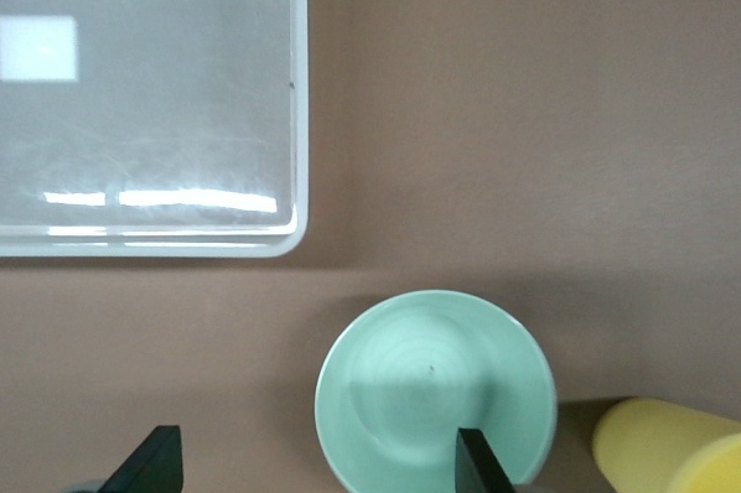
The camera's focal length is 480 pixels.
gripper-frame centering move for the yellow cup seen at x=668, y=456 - right by 16.0 cm, down by 2.7 cm
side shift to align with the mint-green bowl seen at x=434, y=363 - right by 6.1 cm
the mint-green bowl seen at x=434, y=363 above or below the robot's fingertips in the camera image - above
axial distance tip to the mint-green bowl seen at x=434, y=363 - 11.9 cm
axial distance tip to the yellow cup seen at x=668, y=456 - 5.7 cm
